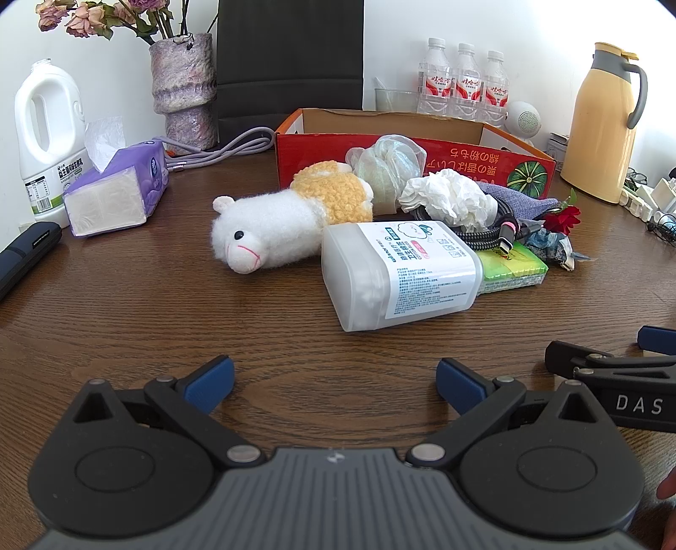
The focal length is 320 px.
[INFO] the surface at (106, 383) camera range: 3 in
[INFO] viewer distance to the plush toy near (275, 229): 8 in
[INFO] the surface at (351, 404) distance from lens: 6 in
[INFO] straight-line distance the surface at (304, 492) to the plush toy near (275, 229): 7 in
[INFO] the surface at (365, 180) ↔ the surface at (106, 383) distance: 8 in
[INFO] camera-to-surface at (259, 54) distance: 16 in
